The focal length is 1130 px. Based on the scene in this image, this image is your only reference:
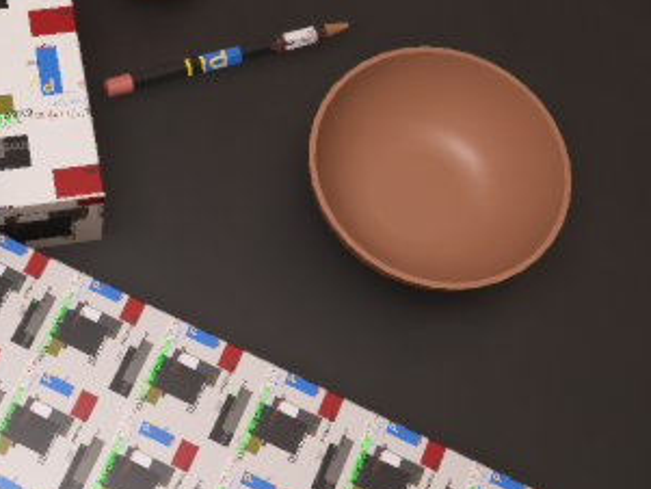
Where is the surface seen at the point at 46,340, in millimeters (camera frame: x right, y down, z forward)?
(-129, 45, 508)

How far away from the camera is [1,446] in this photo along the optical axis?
0.488 meters

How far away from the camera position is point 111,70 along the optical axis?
0.615 meters

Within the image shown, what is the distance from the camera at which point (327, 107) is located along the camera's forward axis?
58.4 cm

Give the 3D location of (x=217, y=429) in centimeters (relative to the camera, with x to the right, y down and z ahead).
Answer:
(-5.0, 8.4, 51.2)

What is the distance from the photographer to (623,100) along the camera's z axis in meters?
0.674

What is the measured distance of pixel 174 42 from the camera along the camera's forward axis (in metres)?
0.629

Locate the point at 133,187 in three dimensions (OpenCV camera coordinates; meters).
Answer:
(-0.103, -0.030, 0.594)

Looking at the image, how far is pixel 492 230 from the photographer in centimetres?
61.7

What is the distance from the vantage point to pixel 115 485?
493mm

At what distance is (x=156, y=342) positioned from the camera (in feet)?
1.704

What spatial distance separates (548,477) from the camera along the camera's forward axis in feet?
1.933
